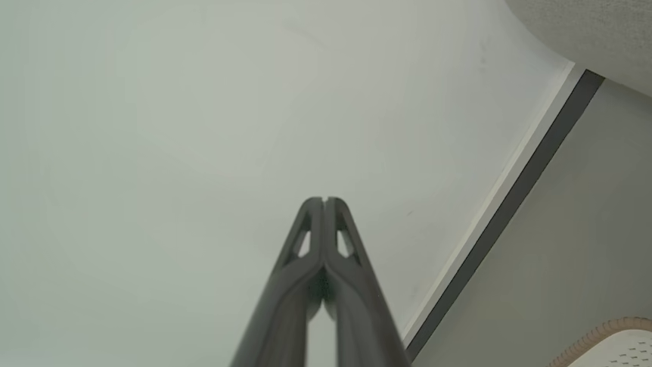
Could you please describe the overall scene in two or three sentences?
A dark grey two-fingered gripper points into the view from the bottom edge, over a large, plain, pale surface. A light edge and a dark strip run diagonally on the right, with a greyer area beyond them. Parts of a rounded, pale, textured object and of a white item with small holes and a brownish rim show in the right-hand corners.
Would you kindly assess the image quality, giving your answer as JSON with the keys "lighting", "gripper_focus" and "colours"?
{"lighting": "soft and fairly even", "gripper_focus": "somewhat blurry", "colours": "muted, mostly greys and whites"}
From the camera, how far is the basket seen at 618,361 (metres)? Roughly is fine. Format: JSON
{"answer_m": 0.37}
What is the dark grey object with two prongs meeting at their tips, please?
A robot gripper
